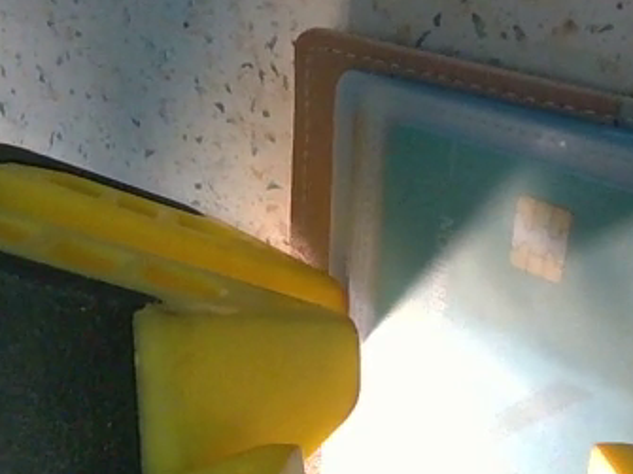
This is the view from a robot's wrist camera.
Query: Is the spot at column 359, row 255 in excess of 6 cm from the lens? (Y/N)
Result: Y
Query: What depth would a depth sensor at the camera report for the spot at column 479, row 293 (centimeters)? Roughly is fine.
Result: 11
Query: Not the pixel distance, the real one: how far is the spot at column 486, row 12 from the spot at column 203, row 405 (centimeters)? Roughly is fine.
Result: 7
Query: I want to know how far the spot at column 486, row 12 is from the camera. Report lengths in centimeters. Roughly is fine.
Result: 11
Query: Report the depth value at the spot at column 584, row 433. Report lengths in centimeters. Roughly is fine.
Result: 10
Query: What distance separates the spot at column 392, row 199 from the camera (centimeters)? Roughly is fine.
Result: 12
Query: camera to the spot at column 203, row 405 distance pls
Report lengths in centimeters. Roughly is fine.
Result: 9
